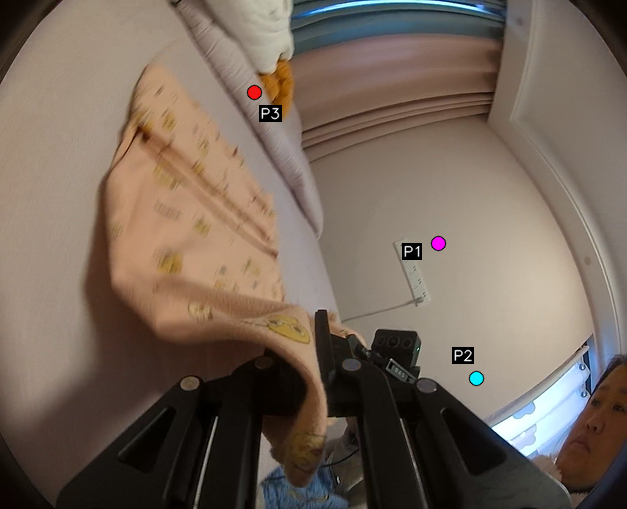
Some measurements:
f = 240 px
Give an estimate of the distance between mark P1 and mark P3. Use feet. Looks like 4.5 feet.
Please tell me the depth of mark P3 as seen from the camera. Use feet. That's 1.7 feet.
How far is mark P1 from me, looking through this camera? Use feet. Roughly 4.6 feet.
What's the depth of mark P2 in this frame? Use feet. 3.7 feet, roughly.
